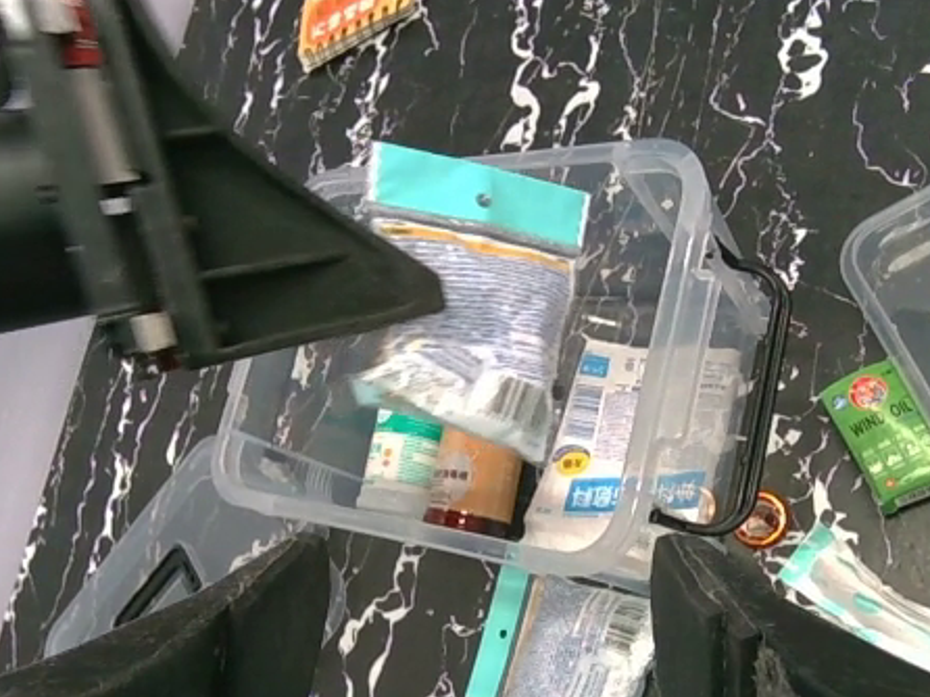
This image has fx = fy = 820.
Which way should the green box at (872,407) be pushed to move it toward the middle of the photo, right or left?
Left
Is the green box at (872,407) lost if only the left half of the frame is kept?
Yes
